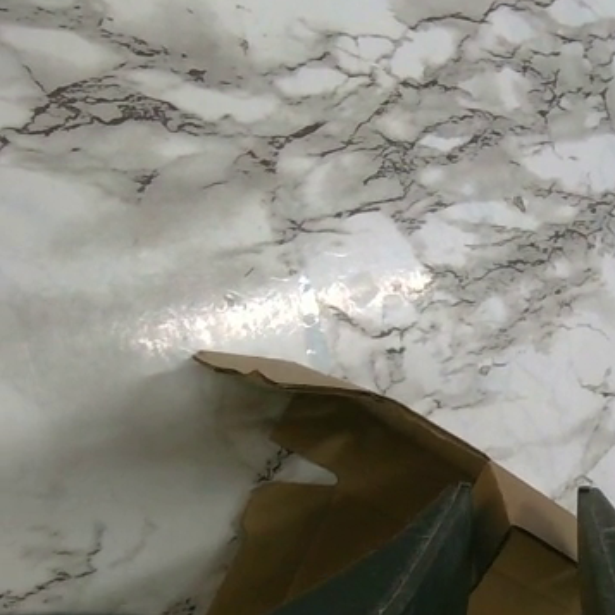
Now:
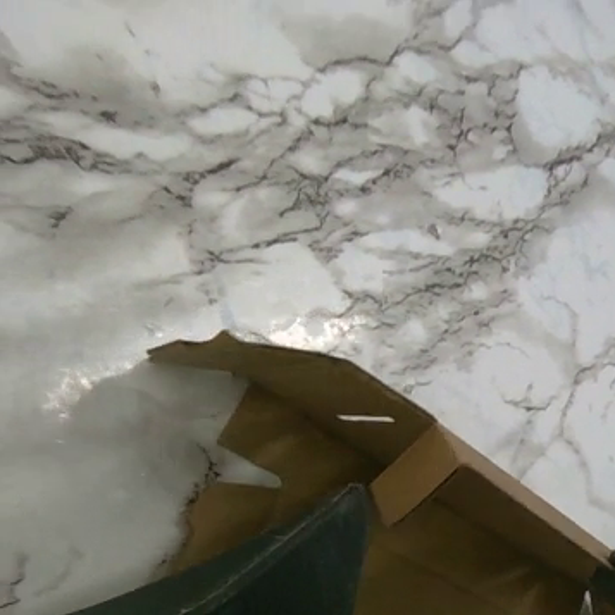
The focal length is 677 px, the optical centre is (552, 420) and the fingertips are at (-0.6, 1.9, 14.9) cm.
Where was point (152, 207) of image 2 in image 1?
[236, 172]
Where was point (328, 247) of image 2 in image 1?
[410, 218]
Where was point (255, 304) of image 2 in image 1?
[335, 276]
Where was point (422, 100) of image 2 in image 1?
[515, 62]
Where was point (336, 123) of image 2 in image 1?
[426, 85]
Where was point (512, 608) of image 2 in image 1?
[569, 605]
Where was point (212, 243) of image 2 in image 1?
[294, 212]
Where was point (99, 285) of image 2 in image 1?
[181, 252]
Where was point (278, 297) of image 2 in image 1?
[358, 269]
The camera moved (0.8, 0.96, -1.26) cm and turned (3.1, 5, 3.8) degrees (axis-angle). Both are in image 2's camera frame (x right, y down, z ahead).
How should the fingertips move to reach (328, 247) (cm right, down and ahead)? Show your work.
Match in image 1: (410, 218)
Lens distortion: small
With the camera's turn undone = (410, 218) rotated by (-3.1, -5, -3.8) degrees = (337, 265)
Shift in y = 265 - 247 = 18 px
Pixels from centre = 265 - 420 = -155 px
Depth = (focal length · move down - pixels from centre · move ahead) / shift = (677 · 0.96 - (-155) · (-1.26)) / 18 = (649.92 - 195.3) / 18 = 454.62 / 18 = 25.3 cm
Right of the camera = (x - centre x) · depth / focal length = (328 - 552) · 25.3 / 677 = -8.4 cm
Down from the camera = (y - centre y) · depth / focal length = (247 - 420) · 25.3 / 677 = -6.5 cm
Offset = (right, down, depth) - fingertips = (-8.4, -6.5, 25.3) - (-0.6, 1.9, 14.9) = (-7.8, -8.4, 10.4) cm
Between the fingers? no
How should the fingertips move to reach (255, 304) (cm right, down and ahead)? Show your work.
Match in image 1: (335, 276)
Lens distortion: small
With the camera's turn undone = (335, 276) rotated by (-3.1, -5, -3.8) degrees = (262, 327)
Shift in y = 327 - 304 = 23 px
Pixels from centre = 327 - 420 = -93 px
Depth = (focal length · move down - pixels from centre · move ahead) / shift = (677 · 0.96 - (-93) · (-1.26)) / 23 = (649.92 - 117.18) / 23 = 532.74 / 23 = 23.2 cm
Right of the camera = (x - centre x) · depth / focal length = (255 - 552) · 23.2 / 677 = -10.2 cm
Down from the camera = (y - centre y) · depth / focal length = (304 - 420) · 23.2 / 677 = -4.0 cm
Offset = (right, down, depth) - fingertips = (-10.2, -4.0, 23.2) - (-0.6, 1.9, 14.9) = (-9.6, -5.9, 8.3) cm
Between the fingers? no
